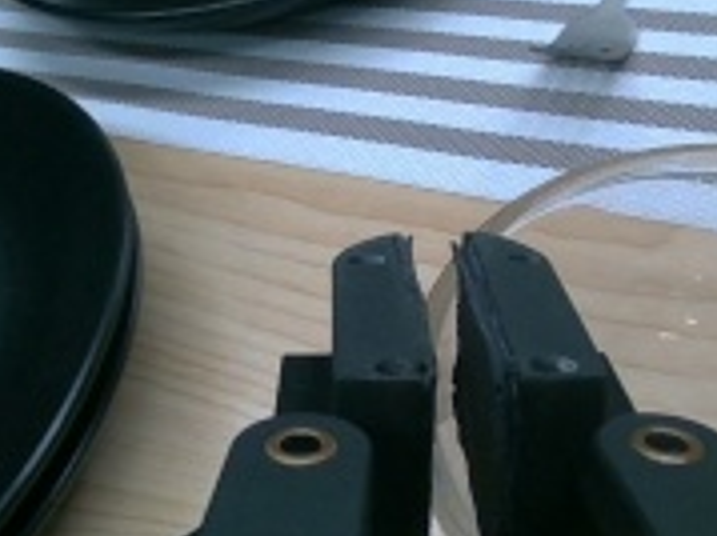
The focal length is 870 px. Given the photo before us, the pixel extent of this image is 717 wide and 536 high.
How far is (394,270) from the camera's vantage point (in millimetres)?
100

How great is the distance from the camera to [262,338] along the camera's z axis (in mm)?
219

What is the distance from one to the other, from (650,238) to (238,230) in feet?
0.364

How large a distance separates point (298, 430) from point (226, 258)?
0.169 metres

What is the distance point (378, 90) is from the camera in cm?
27.6

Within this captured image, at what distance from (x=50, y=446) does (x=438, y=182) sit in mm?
127

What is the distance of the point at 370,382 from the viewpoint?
78 mm

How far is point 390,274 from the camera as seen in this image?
3.88 inches

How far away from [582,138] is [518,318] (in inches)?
6.69

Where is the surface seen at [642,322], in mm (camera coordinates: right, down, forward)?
(65, 12, 199)

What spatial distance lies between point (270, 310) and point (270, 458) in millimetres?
155

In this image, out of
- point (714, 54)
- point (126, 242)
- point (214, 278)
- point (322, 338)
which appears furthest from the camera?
point (714, 54)

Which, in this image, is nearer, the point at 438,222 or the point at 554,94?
the point at 438,222

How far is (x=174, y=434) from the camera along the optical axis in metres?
0.205

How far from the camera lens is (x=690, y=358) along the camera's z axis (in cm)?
19.1

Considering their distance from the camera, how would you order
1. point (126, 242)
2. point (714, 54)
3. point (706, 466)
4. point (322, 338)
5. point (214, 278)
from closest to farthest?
point (706, 466) < point (126, 242) < point (322, 338) < point (214, 278) < point (714, 54)

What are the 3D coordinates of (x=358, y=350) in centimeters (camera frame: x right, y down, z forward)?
(0.0, 0.8, 8.3)

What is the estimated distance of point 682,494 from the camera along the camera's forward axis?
0.065 m

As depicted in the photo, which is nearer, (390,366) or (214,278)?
(390,366)

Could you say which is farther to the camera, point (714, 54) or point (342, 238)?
point (714, 54)

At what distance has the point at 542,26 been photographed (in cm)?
28.2

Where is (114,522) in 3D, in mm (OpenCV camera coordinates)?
(-54, 56, 192)

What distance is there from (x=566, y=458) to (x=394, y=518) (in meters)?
0.017
